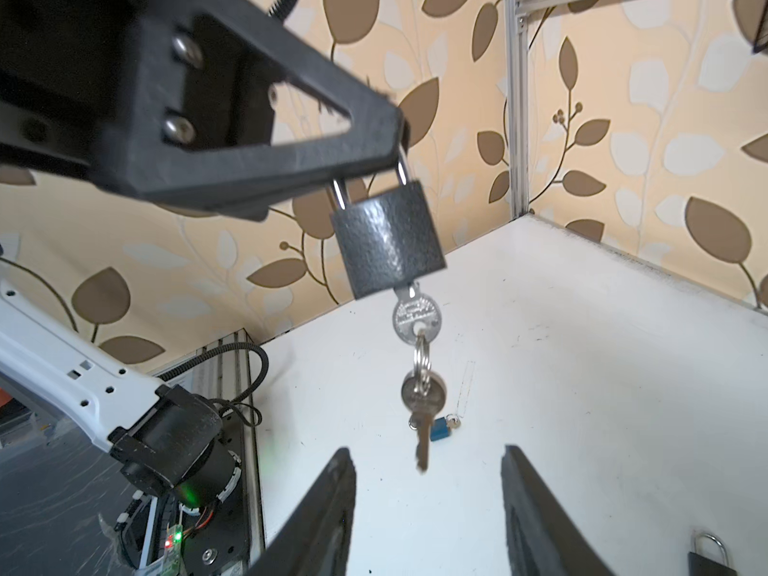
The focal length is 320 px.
| range to the key at (422, 315) from gripper tips (centimetres) | 4.4 |
| TCP centering move for the padlock at (383, 229) (centimetres) | 1.2 left and 5.6 up |
